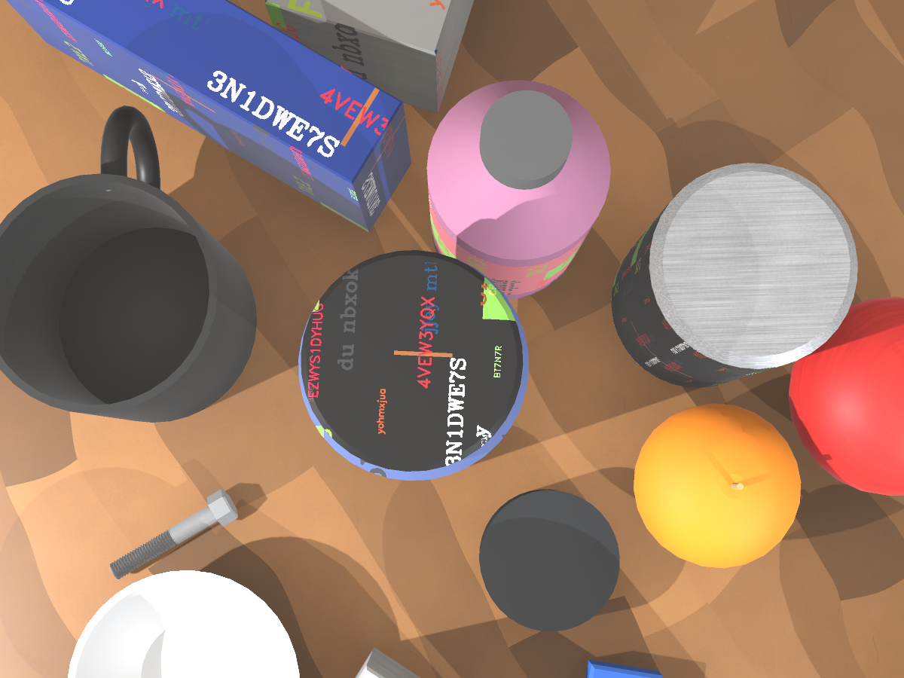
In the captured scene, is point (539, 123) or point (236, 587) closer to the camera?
point (539, 123)

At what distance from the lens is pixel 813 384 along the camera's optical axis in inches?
18.59

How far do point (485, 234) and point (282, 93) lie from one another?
9.5cm

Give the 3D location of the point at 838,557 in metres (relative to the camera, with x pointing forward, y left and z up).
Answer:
(0.518, -0.167, -0.095)

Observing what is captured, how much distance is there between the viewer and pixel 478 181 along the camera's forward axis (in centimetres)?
40.9

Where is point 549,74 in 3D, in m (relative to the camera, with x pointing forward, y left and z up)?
(0.541, -0.044, 0.120)

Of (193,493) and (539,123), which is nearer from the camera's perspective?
(539,123)

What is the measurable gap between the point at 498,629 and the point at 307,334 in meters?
0.200

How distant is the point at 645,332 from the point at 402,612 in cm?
16.2

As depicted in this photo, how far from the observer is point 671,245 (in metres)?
0.421

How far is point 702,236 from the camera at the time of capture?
0.421 m

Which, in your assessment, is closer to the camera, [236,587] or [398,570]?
[236,587]

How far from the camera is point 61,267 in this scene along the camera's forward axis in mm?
510

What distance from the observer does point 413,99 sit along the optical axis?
0.528 metres

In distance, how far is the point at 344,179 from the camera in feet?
1.448

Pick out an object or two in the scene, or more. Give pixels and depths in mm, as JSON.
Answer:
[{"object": "jar", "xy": [413, 365], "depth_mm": 373}, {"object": "cap", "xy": [549, 560], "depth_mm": 496}]

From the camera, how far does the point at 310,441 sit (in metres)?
0.523

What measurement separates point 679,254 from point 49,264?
0.849 feet
